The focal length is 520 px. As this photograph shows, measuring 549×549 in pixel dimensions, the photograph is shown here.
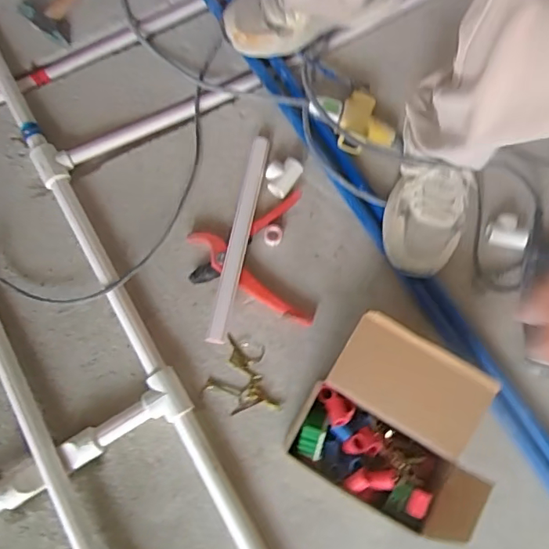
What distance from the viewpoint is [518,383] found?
722 mm

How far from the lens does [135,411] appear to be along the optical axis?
68.3 cm

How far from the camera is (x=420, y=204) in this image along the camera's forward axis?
2.297ft

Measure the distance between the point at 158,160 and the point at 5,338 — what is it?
1.075 feet

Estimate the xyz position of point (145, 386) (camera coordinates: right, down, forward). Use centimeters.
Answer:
(-17.2, 14.8, 70.4)

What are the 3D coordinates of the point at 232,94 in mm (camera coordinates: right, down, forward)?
(-66, -284, 805)

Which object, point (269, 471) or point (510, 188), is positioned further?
point (510, 188)

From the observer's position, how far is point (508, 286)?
74.4 cm

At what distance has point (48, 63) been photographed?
0.826 meters

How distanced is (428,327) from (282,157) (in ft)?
1.091

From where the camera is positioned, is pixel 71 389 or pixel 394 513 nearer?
pixel 394 513

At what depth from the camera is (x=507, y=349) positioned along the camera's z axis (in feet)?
2.387

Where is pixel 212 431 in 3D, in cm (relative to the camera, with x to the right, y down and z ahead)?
(-8.1, 20.5, 69.5)

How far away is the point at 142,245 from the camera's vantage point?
0.747 m

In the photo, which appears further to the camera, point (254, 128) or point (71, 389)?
point (254, 128)

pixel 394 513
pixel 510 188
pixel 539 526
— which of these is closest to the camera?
pixel 394 513

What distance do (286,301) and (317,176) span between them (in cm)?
19.8

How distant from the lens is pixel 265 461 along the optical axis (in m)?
0.691

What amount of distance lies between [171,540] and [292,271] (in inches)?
15.10

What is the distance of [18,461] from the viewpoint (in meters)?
0.696

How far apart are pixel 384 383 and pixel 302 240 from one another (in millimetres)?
244

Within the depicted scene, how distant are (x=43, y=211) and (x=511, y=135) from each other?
636 mm

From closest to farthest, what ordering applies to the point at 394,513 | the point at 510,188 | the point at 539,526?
the point at 394,513, the point at 539,526, the point at 510,188
